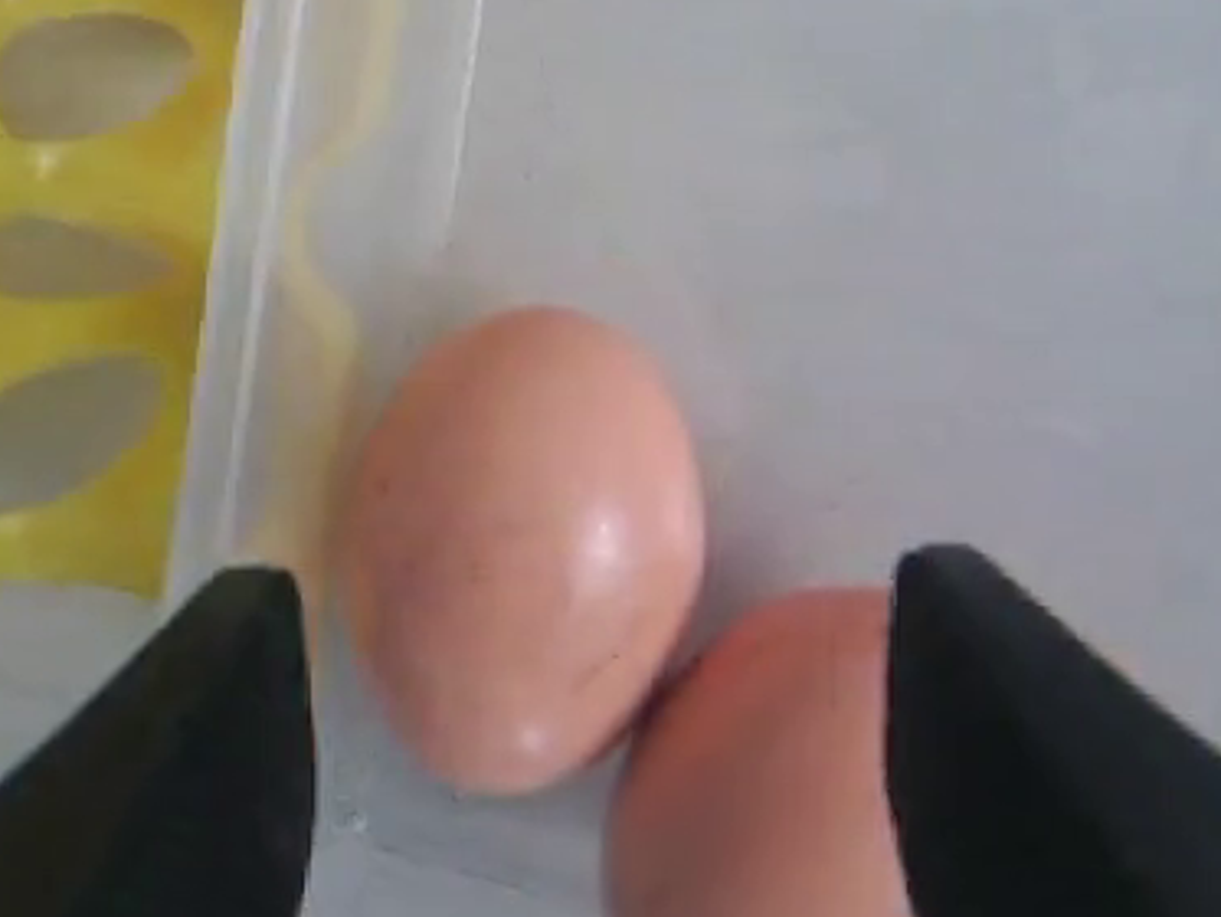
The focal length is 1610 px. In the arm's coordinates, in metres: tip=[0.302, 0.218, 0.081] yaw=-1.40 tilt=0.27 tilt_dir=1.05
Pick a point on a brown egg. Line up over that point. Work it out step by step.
Brown egg: pixel (518, 551)
Going straight down, the gripper lands at: (726, 346)
Error right in the picture ≈ -0.019 m
Error up in the picture ≈ -0.014 m
Picture right, in the arm's axes = (cos(yaw), sin(yaw)) = (cos(-1.40), sin(-1.40)) = (0.170, -0.985)
Picture up, in the arm's axes = (-sin(yaw), cos(yaw)) = (0.985, 0.170)
Move = error right × picture right + error up × picture up = -0.019 × (0.170, -0.985) + (-0.014) × (0.985, 0.170) = (-0.017, 0.016) m
Target = tip + move = (0.302, 0.218) + (-0.017, 0.016) = (0.285, 0.234) m
Length of the move = √((-0.017)² + 0.016²) = 0.023 m
Lined up already (within 0.02 m)? 0.023 ≥ 0.02, so no
